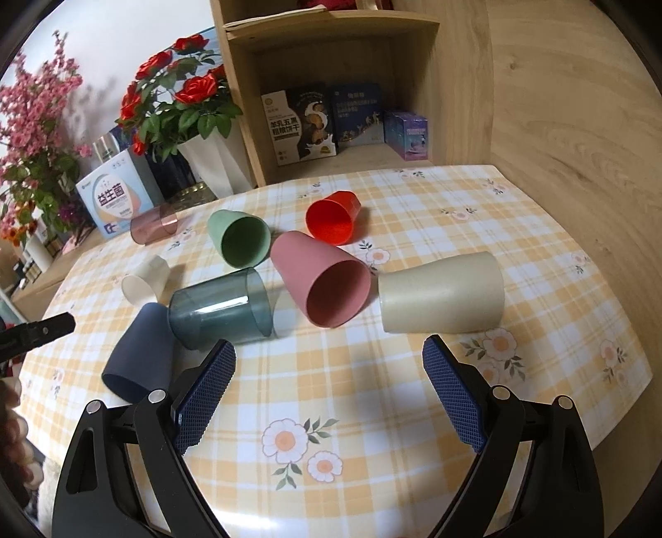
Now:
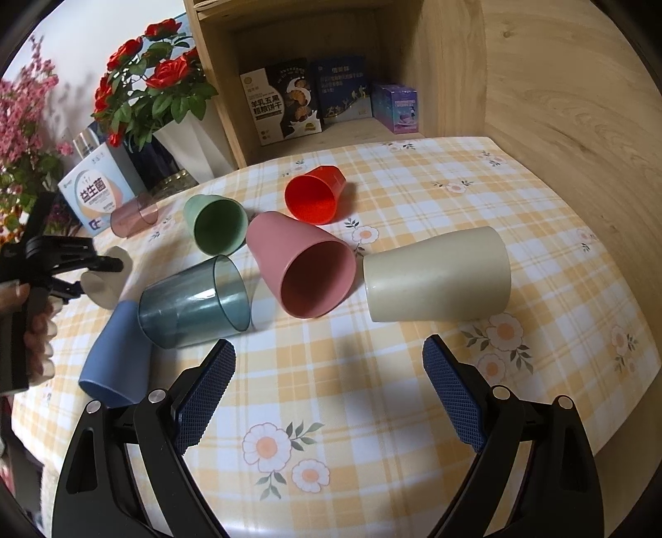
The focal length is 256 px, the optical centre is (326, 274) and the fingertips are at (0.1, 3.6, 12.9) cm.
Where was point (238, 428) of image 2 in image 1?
[259, 423]
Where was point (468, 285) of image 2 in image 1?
[468, 303]
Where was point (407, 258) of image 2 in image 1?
[416, 278]
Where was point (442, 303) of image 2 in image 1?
[446, 318]
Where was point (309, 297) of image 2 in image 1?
[329, 309]
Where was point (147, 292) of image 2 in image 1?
[177, 297]
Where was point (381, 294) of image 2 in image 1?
[393, 308]
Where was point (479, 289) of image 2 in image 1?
[476, 305]
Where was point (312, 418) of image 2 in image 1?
[328, 415]
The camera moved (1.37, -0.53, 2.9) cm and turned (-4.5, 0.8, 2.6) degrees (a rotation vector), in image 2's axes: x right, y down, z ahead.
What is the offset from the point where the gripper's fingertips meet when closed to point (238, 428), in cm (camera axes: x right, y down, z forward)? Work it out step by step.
Same point in image 1: (259, 423)
Lens distortion: too large to triangulate
Depth by eye ≈ 16.2 cm
Right of the camera ≈ -6.7 cm
Down from the camera ≈ 11.7 cm
From the fingertips = (right, down, depth) − fingertips = (-6.7, 11.7, 16.2) − (0.1, 3.6, 12.9) = (-6.8, 8.1, 3.3) cm
Between the fingers? no
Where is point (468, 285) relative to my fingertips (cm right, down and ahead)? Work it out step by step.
Same point in image 1: (468, 303)
Lens distortion: too large to triangulate
Depth by eye ≈ 15.1 cm
Right of the camera ≈ 9.4 cm
Down from the camera ≈ 0.7 cm
From the fingertips = (right, down, depth) − fingertips = (9.4, 0.7, 15.1) − (0.1, 3.6, 12.9) = (9.3, -2.9, 2.2) cm
Between the fingers? no
